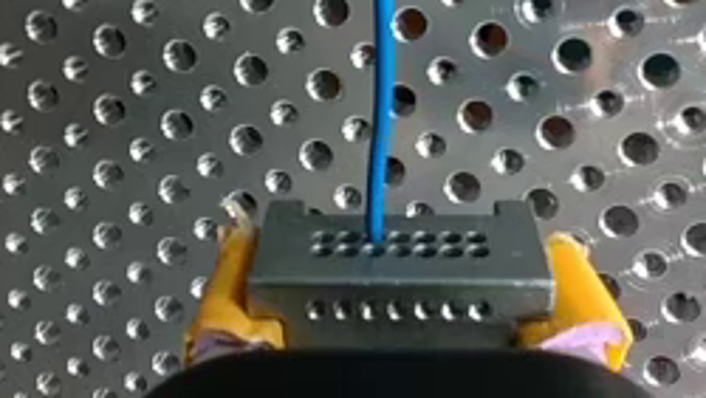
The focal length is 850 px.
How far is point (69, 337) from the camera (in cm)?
26.9
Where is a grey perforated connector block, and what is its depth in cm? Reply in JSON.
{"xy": [436, 289], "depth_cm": 11.2}
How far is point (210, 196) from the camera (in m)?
0.239
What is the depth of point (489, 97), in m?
0.211
